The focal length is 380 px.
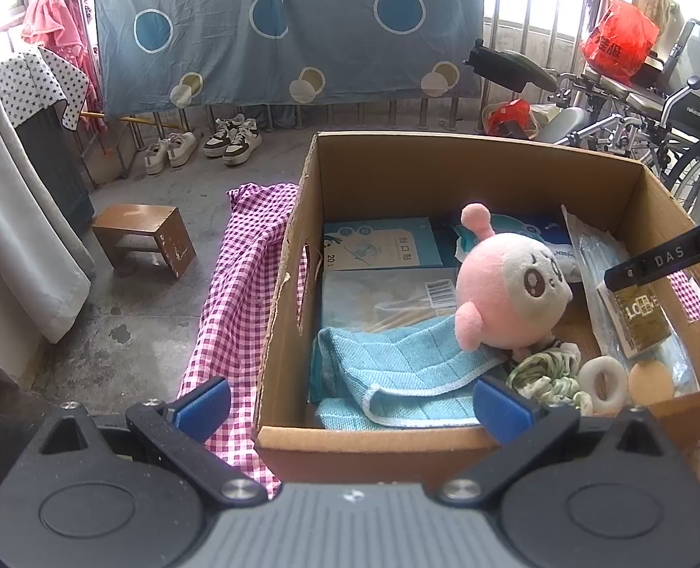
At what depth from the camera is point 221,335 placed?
0.289 meters

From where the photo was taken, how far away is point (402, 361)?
254mm

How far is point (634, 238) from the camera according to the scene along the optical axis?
347 millimetres

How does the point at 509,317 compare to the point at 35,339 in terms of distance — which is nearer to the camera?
the point at 509,317

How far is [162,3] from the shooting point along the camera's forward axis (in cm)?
121.7

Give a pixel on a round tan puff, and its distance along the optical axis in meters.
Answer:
[651, 382], 0.228 meters

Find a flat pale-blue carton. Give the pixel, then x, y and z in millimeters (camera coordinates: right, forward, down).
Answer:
[379,245], at (29, 368, -38)

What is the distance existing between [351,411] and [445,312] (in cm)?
14.1

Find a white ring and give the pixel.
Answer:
(602, 382)

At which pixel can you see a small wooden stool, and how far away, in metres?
(137, 217), 0.994 metres

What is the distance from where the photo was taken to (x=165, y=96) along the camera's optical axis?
5.203ft

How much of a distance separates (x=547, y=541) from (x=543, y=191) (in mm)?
384

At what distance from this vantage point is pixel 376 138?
1.069 ft

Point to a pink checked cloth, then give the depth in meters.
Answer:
(242, 272), 0.327 meters

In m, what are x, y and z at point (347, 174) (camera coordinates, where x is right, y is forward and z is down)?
(-0.002, 0.356, -0.107)

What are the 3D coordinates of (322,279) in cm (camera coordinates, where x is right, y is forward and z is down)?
(-2.5, 33.6, -0.4)

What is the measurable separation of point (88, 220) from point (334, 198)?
1.417 m

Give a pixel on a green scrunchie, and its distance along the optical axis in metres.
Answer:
[545,376], 0.226 metres

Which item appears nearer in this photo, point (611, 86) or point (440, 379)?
point (440, 379)

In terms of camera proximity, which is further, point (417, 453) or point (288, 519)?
point (417, 453)

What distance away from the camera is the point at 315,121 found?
5.621 feet

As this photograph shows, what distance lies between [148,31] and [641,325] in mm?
2075

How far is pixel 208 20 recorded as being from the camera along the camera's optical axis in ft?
4.205
